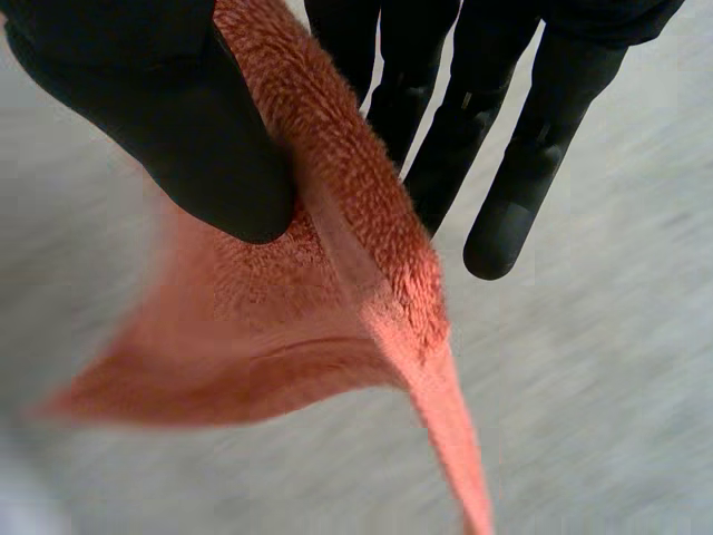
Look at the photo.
Input: Give the 3D distance separating pixel (549, 295) and pixel (272, 474). Report lengths in centimetres. Just the number.
Output: 41.1
Input: What's the range from the camera to pixel (614, 428)? Report lengths in centimetres. Just the number.
Output: 56.1
Input: depth from camera for pixel (360, 433)
Report lengths in centimetres. Just the number.
Output: 51.8
Input: How far away from the viewer does pixel (673, 169) sit? Report lengths in centimetres. Just the number.
Output: 61.4
Input: what is distance of pixel (65, 196) to the camera
Report lengths in centimetres. Just the number.
Output: 55.0
